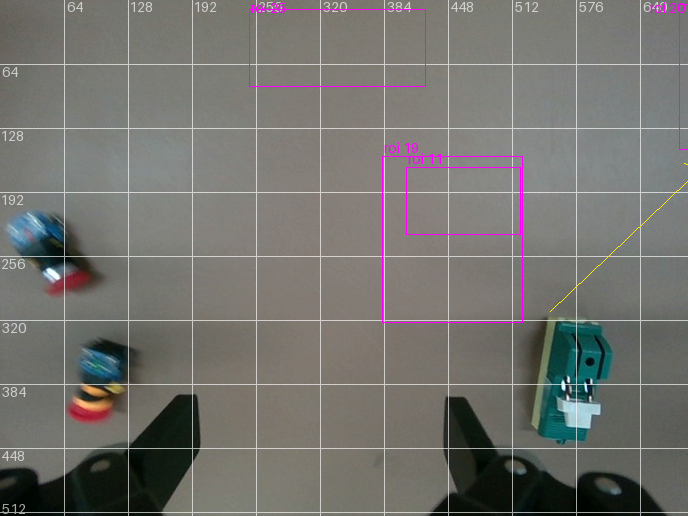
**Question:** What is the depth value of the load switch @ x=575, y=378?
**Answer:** ~0.40 metres

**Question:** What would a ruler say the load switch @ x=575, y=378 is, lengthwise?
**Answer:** ~0.13 metres

